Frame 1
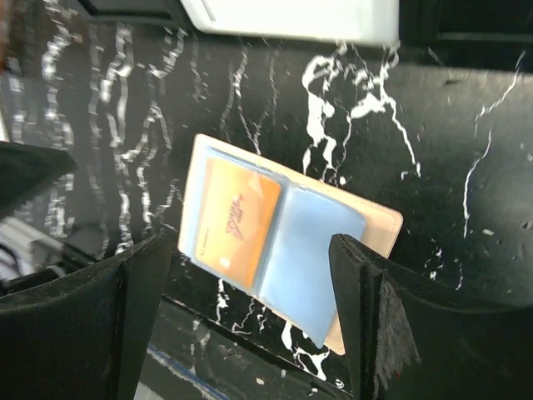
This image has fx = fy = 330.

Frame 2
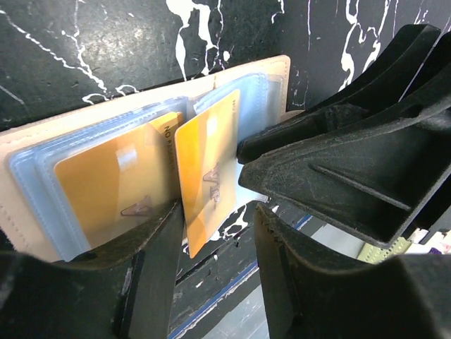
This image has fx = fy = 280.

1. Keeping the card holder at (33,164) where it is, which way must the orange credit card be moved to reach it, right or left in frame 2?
left
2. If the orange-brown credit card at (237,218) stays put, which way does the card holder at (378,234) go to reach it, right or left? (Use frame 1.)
left
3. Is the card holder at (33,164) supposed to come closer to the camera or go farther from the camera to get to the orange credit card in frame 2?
farther
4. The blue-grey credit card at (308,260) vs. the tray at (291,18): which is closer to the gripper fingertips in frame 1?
the blue-grey credit card
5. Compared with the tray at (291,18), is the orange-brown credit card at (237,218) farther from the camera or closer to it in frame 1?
farther
